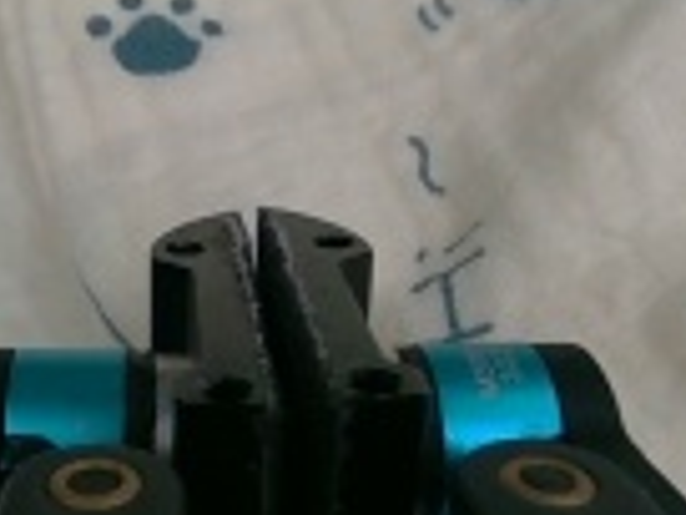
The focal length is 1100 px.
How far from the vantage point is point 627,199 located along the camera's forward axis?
0.134 meters

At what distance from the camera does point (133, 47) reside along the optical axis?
0.466ft

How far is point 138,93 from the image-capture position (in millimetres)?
139

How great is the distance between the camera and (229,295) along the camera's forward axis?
90 mm

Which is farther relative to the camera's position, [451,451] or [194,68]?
[194,68]

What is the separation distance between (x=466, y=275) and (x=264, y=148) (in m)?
0.029

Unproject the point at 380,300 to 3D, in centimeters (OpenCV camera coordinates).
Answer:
(0.4, 0.5, 12.7)

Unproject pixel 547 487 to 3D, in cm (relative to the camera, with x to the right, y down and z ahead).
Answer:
(1.3, 1.5, 7.4)

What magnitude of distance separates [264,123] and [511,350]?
59mm

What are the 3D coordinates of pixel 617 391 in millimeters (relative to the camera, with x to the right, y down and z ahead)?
(28, 14, 123)

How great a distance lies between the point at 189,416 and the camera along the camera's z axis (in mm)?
76

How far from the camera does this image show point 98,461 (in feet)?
0.232

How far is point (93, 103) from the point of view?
0.138 metres

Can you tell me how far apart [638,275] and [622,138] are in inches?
0.71

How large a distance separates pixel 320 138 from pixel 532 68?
0.028 m

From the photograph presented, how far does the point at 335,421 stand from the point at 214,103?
0.070m

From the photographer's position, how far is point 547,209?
0.133 metres

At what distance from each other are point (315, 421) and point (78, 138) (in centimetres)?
6.7

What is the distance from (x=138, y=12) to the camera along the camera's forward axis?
145mm
